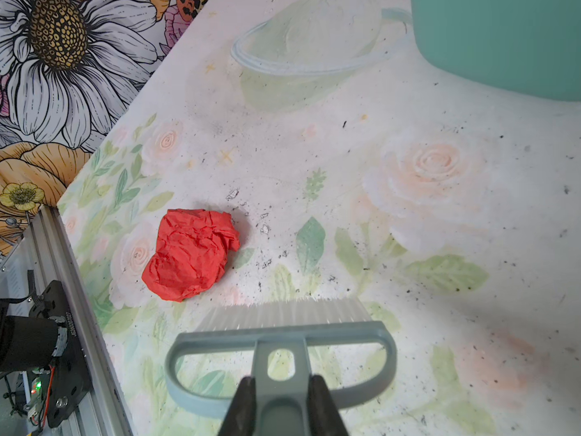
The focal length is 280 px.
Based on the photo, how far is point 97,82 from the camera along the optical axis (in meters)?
0.527

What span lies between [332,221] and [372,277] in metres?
0.063

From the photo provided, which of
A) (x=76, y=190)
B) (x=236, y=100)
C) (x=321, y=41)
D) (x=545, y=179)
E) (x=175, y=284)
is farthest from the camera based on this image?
(x=76, y=190)

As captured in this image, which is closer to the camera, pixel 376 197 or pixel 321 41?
pixel 376 197

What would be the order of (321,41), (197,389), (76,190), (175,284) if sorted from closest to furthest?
(197,389)
(175,284)
(321,41)
(76,190)

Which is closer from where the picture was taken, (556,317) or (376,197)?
(556,317)

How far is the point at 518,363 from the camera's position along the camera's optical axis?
17.7cm

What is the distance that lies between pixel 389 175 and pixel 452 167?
50mm

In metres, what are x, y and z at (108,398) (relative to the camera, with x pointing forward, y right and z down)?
(0.306, -0.214, 0.198)

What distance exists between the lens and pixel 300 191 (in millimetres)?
297

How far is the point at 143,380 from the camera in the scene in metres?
0.295

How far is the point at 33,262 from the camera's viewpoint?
1.616 feet

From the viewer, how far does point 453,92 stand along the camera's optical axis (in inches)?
10.44

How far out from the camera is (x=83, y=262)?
1.390 feet

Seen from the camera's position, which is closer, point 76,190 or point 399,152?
point 399,152

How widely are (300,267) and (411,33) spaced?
264 mm

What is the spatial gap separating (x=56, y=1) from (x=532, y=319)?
708 mm

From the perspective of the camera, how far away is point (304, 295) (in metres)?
0.253

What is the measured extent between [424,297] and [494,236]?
6.6cm

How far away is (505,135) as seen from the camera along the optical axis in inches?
9.15

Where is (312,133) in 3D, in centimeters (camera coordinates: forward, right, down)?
(31.9, 2.5, -8.8)

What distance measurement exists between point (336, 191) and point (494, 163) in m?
0.129

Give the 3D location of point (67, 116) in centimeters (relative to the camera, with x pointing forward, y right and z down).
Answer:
(52.0, -42.0, -17.8)
